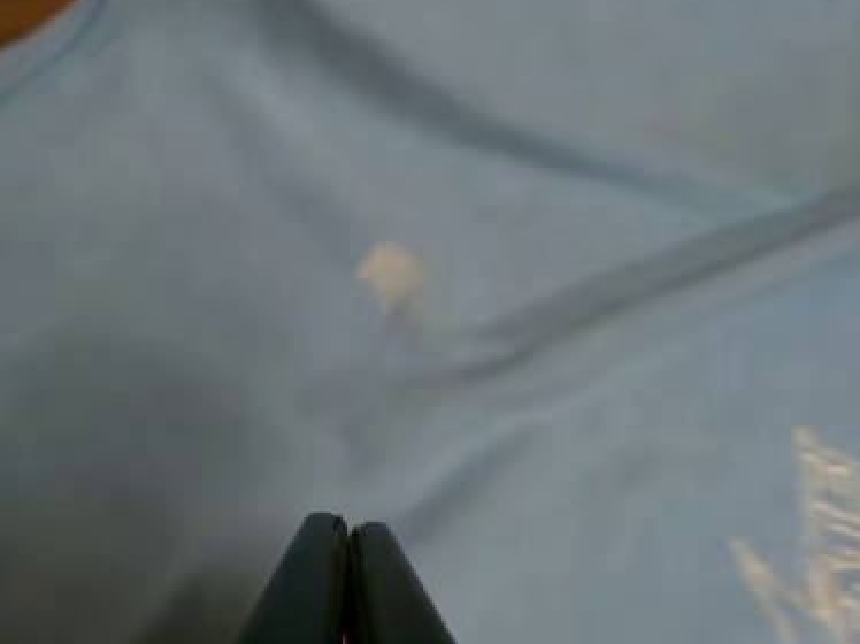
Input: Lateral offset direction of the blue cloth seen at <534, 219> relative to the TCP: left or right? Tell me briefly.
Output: From what I can see, right.
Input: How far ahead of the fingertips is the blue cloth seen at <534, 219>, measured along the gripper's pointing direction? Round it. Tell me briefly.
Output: The blue cloth seen at <534, 219>: 11 cm.
